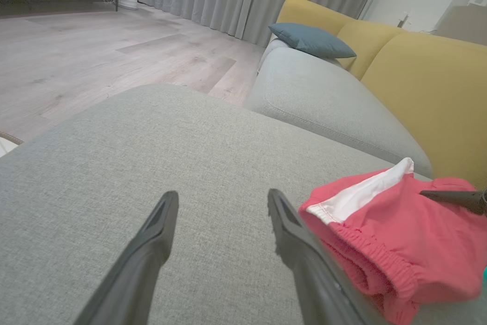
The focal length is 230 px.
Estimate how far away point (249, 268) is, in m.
0.19
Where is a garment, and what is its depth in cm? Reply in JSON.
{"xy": [393, 242], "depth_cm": 16.7}
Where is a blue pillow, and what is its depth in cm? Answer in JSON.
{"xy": [310, 39], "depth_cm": 146.4}
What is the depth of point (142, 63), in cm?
147.9
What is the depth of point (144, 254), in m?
0.07
